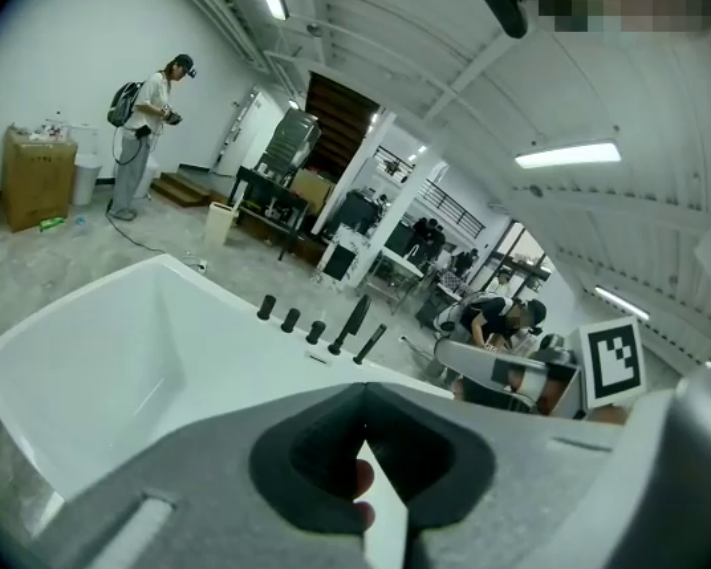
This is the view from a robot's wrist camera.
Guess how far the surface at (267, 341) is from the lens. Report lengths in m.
0.709 m
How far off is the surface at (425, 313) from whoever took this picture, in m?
3.540 m
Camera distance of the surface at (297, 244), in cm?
319.3 cm
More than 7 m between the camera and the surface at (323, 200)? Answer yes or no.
no
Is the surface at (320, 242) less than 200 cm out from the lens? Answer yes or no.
no
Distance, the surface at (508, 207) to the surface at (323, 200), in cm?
334.7 cm
